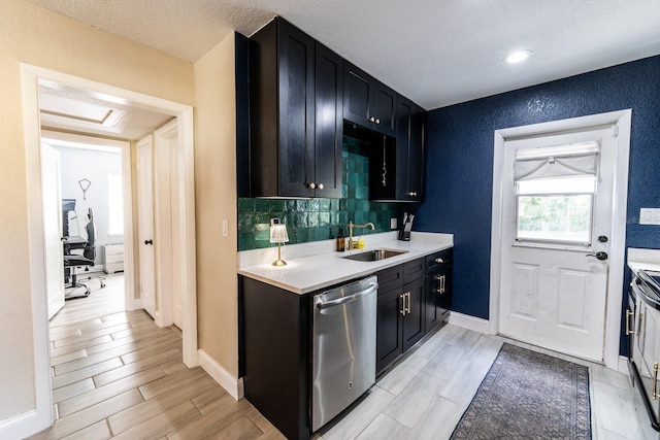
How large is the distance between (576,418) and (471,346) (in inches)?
36.6

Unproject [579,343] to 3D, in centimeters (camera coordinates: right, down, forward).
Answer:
(228, 113, 250)

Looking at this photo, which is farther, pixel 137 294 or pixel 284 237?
pixel 137 294

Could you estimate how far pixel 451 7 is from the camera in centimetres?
160

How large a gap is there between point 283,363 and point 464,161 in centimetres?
276

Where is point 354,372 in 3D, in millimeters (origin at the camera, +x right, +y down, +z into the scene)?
(159, 1001, 1792)

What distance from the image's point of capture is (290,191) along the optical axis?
5.99 feet

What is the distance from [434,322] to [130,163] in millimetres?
4080

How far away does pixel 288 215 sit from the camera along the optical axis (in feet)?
7.61

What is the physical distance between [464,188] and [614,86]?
1391 millimetres

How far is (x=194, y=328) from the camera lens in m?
2.30

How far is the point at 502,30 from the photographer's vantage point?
70.6 inches

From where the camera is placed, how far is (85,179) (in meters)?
5.55

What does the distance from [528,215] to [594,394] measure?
1.52 m

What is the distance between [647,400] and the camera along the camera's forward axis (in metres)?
1.66

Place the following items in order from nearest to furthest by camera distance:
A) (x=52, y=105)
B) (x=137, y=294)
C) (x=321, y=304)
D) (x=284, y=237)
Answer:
(x=321, y=304), (x=284, y=237), (x=52, y=105), (x=137, y=294)

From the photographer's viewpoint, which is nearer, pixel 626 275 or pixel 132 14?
pixel 132 14

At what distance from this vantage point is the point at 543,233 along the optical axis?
8.80 feet

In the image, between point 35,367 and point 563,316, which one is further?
point 563,316

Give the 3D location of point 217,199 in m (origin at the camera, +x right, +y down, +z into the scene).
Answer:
(-0.83, -0.15, 2.01)

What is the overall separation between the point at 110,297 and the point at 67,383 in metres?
2.36

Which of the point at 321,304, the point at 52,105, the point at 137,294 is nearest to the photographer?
the point at 321,304

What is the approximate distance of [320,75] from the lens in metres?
2.01
